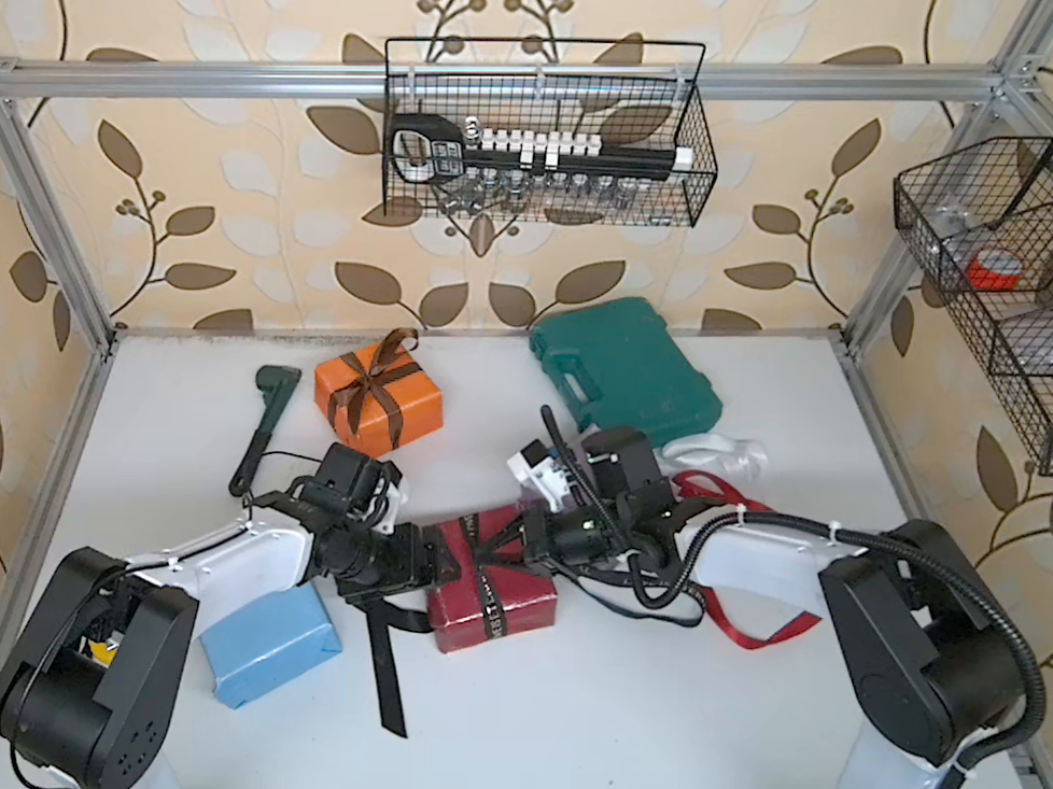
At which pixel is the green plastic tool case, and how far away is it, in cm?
(617, 363), 113.2 cm
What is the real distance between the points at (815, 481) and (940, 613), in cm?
54.1
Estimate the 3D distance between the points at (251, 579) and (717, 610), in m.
0.583
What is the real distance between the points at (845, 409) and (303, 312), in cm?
81.6
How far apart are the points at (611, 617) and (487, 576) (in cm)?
17.0
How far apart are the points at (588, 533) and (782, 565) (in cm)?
23.9
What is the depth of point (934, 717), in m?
0.476
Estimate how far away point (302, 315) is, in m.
1.240
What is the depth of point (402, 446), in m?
1.080
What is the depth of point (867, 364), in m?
1.246
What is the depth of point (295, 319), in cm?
123.9
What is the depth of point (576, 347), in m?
1.150
